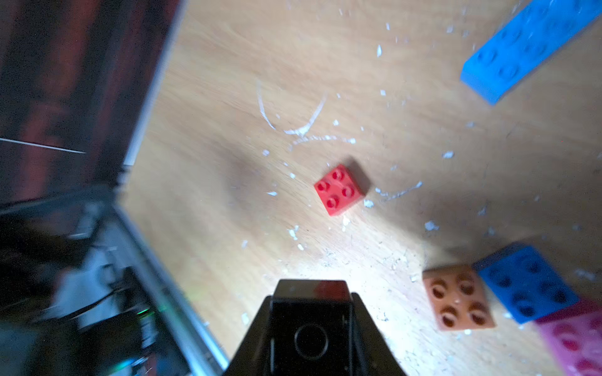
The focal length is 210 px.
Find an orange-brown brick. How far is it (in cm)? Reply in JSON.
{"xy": [454, 286], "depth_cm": 13.6}
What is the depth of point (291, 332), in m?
0.079
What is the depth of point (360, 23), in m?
0.204
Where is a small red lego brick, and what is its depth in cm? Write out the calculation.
Location: (337, 188)
Edge pixels: (326, 174), (348, 207)
Span in the image = √((348 - 326)² + (207 - 174)²) = 40 px
True span ≈ 3.3 cm
Distance = focal length · true span / span in the image = 210 · 3.3 / 40 = 17.3 cm
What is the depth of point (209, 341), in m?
0.261
